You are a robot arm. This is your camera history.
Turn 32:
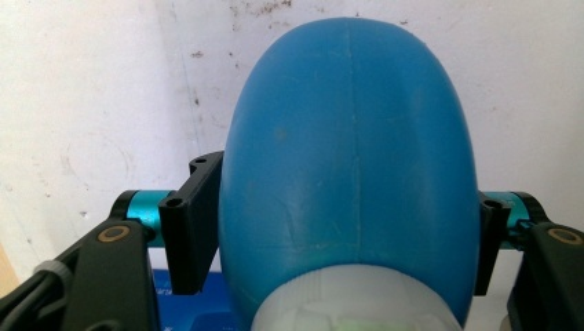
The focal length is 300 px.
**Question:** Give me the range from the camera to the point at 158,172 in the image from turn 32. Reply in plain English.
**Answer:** About 23.5 centimeters.

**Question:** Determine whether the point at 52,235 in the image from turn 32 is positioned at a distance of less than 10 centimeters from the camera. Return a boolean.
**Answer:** False

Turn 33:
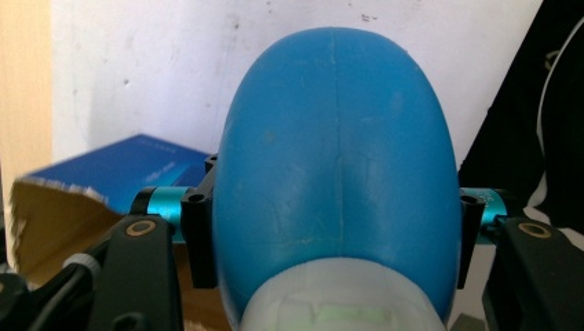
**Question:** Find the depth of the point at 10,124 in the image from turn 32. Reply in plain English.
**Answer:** I'd estimate 22.9 centimeters.

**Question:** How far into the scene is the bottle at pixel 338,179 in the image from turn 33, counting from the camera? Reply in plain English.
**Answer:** It's about 6.6 centimeters away.

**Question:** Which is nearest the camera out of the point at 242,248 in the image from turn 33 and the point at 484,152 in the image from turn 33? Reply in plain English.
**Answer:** The point at 242,248 in the image from turn 33 is closer.

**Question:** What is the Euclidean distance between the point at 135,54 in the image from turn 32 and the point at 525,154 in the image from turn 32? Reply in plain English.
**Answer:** Just about 28.0 centimeters.

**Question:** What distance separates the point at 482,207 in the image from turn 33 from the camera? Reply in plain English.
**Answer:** The depth is 8.3 centimeters.

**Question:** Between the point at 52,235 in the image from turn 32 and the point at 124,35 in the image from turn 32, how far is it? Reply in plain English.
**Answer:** It's about 19.4 centimeters.

